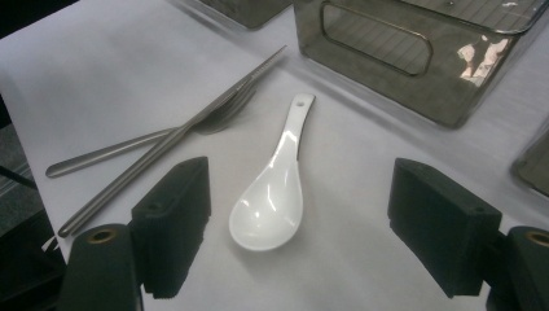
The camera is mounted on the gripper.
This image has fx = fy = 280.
[INFO] depth to the spoon @ (272, 195): 18.3cm
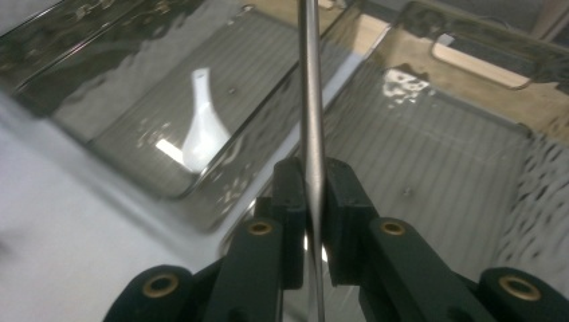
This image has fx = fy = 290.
[INFO] depth to the point at (259, 184): 24.6cm
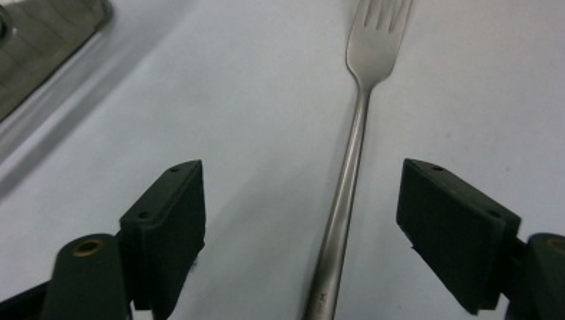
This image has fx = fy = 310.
[INFO] depth to the shiny silver metal fork @ (353, 164): 13.9cm
